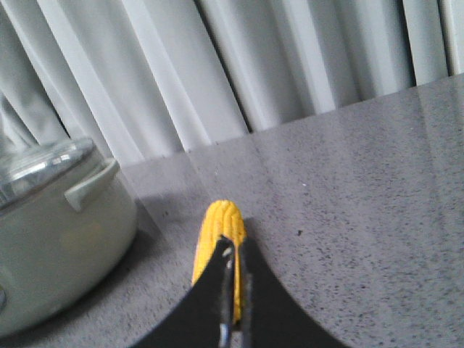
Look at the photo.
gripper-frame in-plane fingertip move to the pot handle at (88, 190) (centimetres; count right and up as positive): [-15, -8]
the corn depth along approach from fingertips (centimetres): 21
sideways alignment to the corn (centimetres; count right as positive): -1
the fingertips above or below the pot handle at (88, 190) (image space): below
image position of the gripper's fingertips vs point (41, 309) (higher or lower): higher
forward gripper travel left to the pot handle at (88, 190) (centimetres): 24
